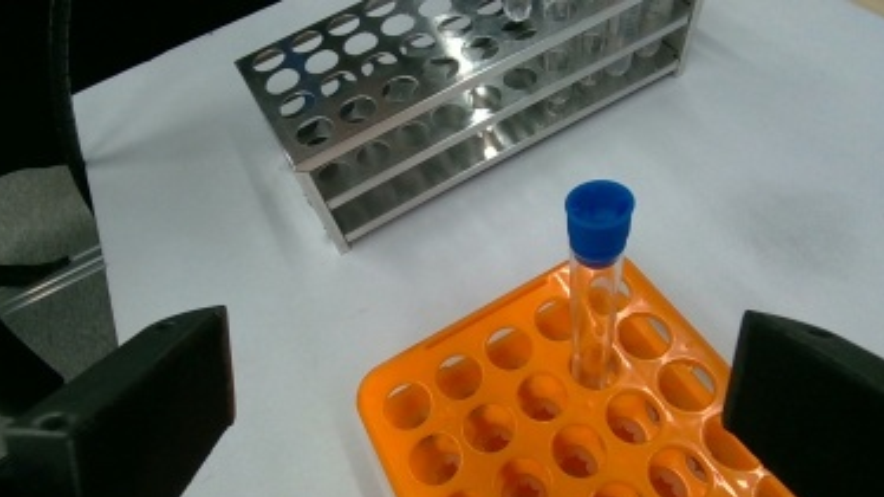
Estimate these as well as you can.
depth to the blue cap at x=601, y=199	0.128 metres.
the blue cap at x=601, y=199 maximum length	0.022 metres.
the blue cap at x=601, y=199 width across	0.014 metres.
